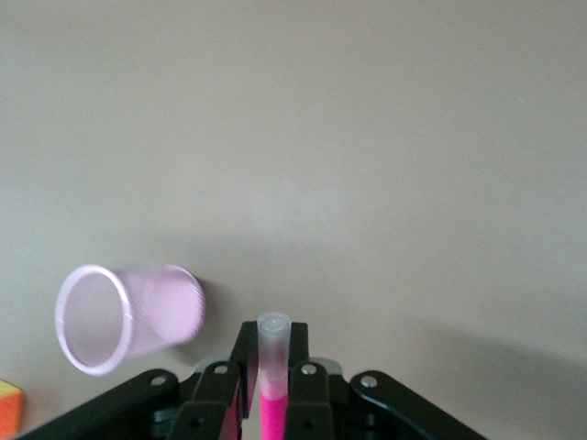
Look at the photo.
<question>Distance from the pink marker near column 272, row 404 to the spot at column 449, row 178?
1) 35.7 centimetres 2) 13.3 centimetres 3) 21.8 centimetres 4) 58.5 centimetres</question>
<answer>3) 21.8 centimetres</answer>
<question>So how far away from us is the spot at column 449, row 178 in this picture?
1) 5.2 centimetres 2) 16.0 centimetres 3) 9.1 centimetres 4) 28.2 centimetres</question>
<answer>4) 28.2 centimetres</answer>
<question>The pink marker near column 272, row 404 vs the spot at column 5, row 285: is the first one farther from the camera?
1) No 2) Yes</question>
<answer>1) No</answer>
